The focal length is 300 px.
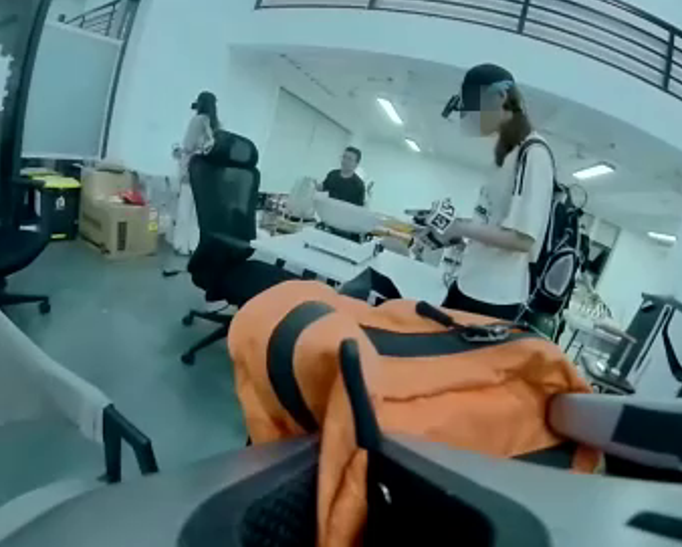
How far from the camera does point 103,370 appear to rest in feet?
3.91

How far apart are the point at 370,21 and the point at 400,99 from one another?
6.041ft

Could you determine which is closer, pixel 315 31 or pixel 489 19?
pixel 489 19

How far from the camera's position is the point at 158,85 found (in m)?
2.56

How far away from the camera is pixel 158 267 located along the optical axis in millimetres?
2357

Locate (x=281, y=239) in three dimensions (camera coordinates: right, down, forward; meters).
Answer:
(-0.241, -0.140, 1.223)

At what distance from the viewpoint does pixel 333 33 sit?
2.67m

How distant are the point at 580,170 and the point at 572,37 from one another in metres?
2.11

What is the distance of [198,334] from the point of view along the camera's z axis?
1696mm

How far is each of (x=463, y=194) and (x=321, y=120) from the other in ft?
10.20

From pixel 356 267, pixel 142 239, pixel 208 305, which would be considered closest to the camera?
pixel 356 267

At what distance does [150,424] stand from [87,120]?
117.74 inches

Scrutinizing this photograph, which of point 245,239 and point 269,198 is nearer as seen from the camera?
point 245,239

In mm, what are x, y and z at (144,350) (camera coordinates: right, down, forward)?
(-1028, 395, 1416)

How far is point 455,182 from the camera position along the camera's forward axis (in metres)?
5.33

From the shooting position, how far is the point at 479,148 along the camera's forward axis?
481.9 centimetres

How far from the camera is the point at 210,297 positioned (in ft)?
4.59

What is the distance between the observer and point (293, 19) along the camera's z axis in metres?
2.79

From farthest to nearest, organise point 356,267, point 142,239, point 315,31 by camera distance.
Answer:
point 315,31 > point 142,239 > point 356,267

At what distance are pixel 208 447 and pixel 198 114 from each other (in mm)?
2595

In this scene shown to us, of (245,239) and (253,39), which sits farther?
(253,39)

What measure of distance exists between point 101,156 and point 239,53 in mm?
2048

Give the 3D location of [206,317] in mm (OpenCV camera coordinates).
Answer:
(-791, 259, 1710)
